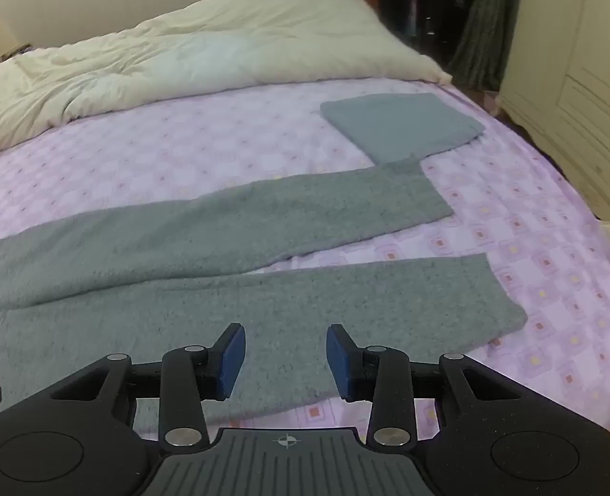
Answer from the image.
What's the range from the camera to the spot at <287, 259>? In mm, please. No need to be exact. Don't use digits.
Answer:
Four hundred thirty-two millimetres.
Tell me if the spot at <409, 290> is nearer to the camera than 160 millimetres. Write 1 for yes and 0 for no.
Answer:
0
Is the spot at <486, 322> further away from the camera than the spot at <165, 215>? Write 1 for yes and 0 for no.
Answer:
0
What's the distance to the spot at <126, 341> from the camera position? In mm, please. No need to be exact. Don't use digits.
Answer:
Three hundred forty-nine millimetres.
Tell me how far into the scene the spot at <108, 153> sits, measured from the camera. In mm, please. No need to be exact. Don't use digits.
Answer:
Six hundred seventeen millimetres.
What distance separates the spot at <486, 322> from the spot at <287, 259>? In mm, please. No need to be exact. Don't use digits.
Answer:
Two hundred forty-seven millimetres.
Camera distance of the spot at <485, 193>? In mm, please. No need to be exact. Don't use digits.
Answer:
Five hundred twenty-five millimetres.
